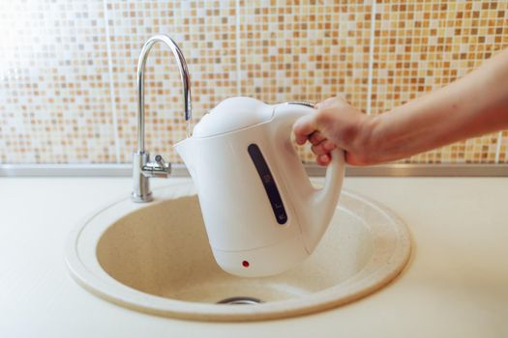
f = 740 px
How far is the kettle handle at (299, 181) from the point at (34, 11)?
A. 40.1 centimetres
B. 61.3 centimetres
B
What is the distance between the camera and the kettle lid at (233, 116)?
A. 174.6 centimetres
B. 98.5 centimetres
B
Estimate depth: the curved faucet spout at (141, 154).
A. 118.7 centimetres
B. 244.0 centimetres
A
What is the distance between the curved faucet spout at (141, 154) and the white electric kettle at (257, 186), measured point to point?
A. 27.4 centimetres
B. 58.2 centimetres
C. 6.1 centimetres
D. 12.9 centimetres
A
